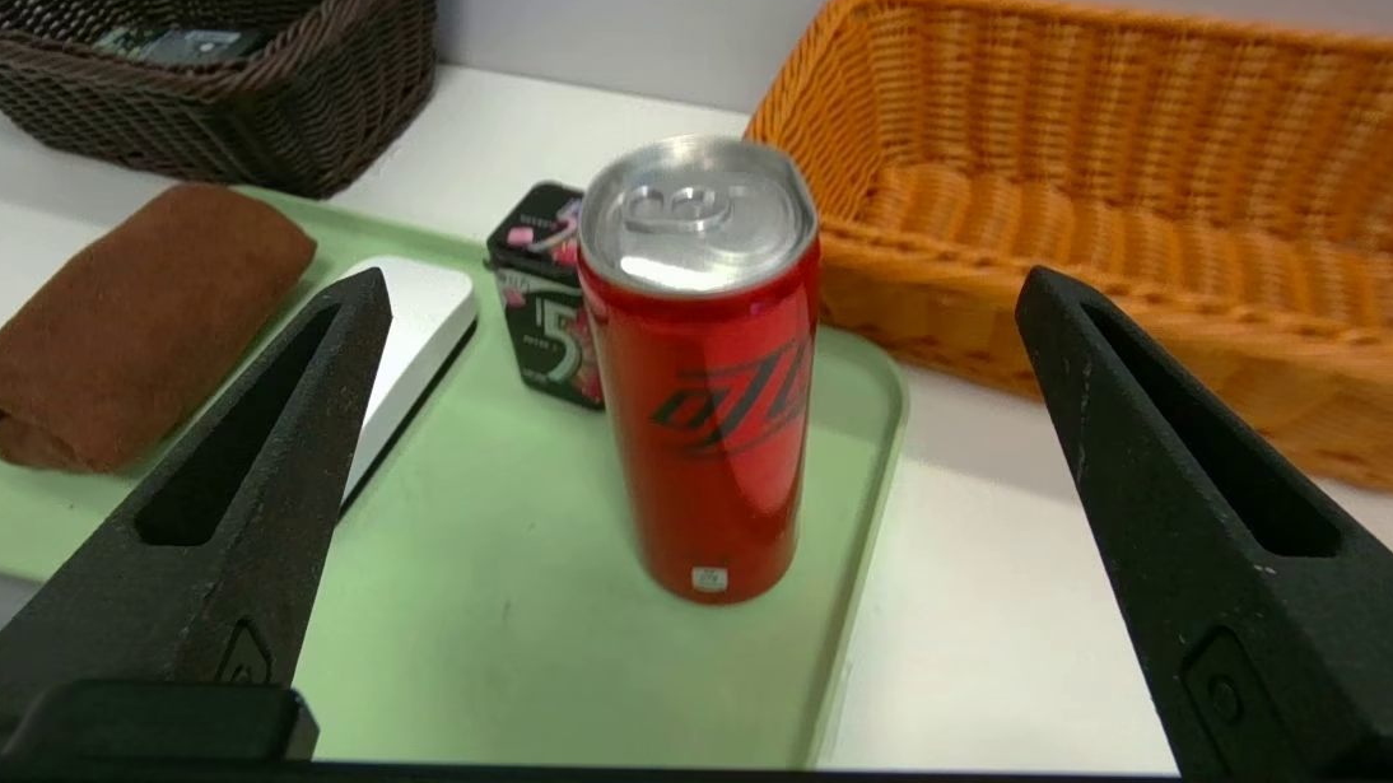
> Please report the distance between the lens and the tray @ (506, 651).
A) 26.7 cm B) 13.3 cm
A) 26.7 cm
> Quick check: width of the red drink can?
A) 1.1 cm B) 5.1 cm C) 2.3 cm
B) 5.1 cm
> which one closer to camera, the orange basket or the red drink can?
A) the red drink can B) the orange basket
A) the red drink can
